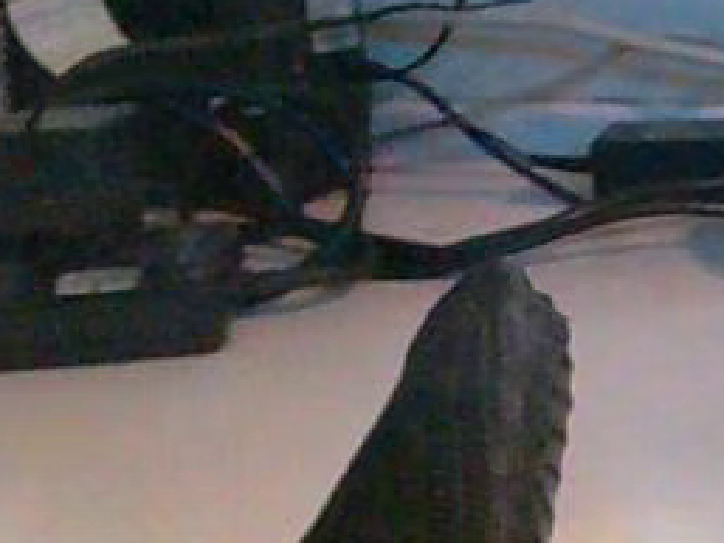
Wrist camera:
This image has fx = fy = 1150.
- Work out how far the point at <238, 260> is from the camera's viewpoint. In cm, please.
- It's roughly 40.4 centimetres from the lens.
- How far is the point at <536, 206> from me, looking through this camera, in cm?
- It's 50.7 centimetres away.
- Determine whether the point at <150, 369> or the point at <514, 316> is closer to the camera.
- The point at <514, 316> is nearer.
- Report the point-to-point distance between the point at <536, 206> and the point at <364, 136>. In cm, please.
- Just about 11.3 centimetres.
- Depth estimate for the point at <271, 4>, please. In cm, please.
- It's roughly 54.1 centimetres from the lens.
